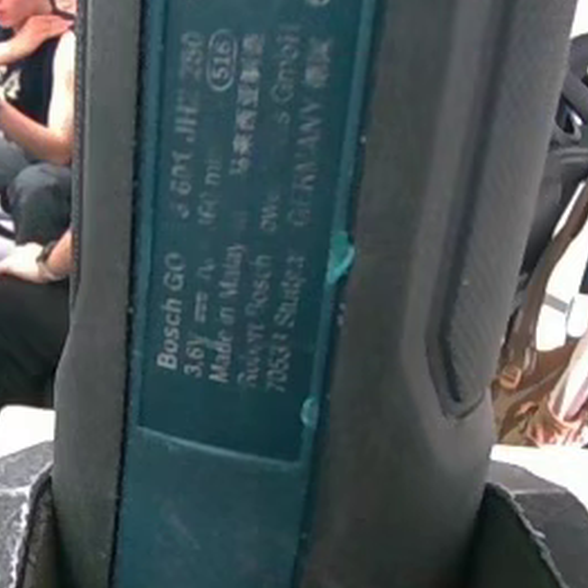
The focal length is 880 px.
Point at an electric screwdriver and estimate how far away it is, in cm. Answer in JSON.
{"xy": [328, 21], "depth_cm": 5.5}
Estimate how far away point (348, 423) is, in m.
0.06
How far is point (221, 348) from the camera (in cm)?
6.1
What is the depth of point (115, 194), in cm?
6.2
